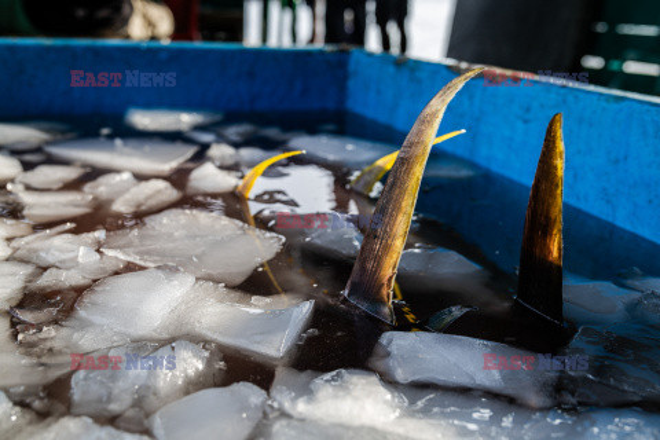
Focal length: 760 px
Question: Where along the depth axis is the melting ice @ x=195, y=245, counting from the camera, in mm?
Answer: About 861mm.

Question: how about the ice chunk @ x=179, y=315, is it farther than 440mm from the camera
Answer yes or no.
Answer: Yes.

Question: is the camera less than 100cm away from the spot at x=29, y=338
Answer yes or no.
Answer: Yes.

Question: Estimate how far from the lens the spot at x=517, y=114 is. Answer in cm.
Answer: About 112.8cm.

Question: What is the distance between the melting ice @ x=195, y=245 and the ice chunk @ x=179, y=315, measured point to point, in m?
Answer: About 0.136m.

